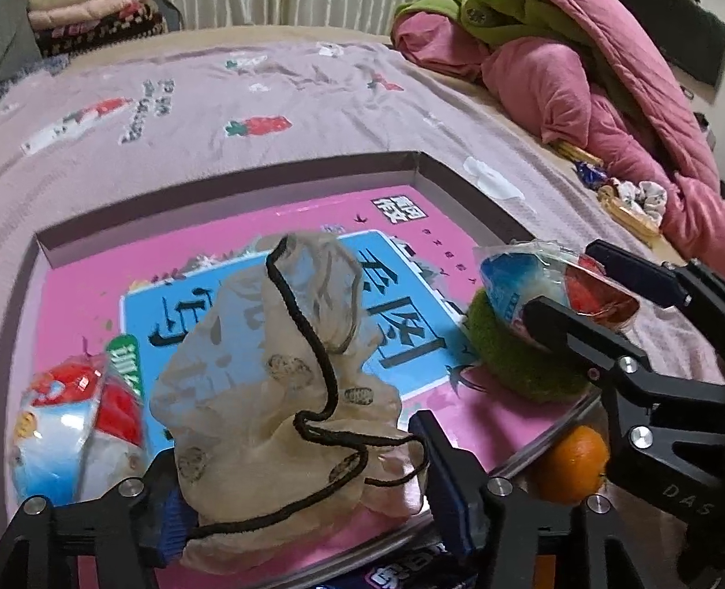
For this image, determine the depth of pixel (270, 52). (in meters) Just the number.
0.600

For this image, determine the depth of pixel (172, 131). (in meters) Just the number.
0.323

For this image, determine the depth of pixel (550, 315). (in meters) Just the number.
0.132

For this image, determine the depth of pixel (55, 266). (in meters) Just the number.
0.175

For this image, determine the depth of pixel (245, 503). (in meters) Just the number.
0.073

